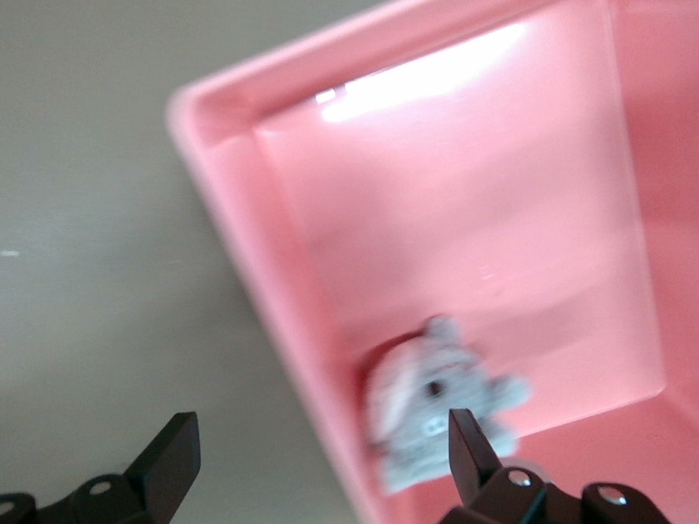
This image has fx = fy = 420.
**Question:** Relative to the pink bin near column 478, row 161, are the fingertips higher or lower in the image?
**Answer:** Lower

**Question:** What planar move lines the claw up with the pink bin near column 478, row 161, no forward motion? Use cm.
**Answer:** Right by 9.4 cm, then up by 11.3 cm

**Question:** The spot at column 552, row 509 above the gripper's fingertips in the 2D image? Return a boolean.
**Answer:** False

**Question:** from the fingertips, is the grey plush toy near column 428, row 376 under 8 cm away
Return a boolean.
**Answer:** False

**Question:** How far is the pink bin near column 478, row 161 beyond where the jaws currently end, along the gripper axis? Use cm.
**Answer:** 12.1 cm

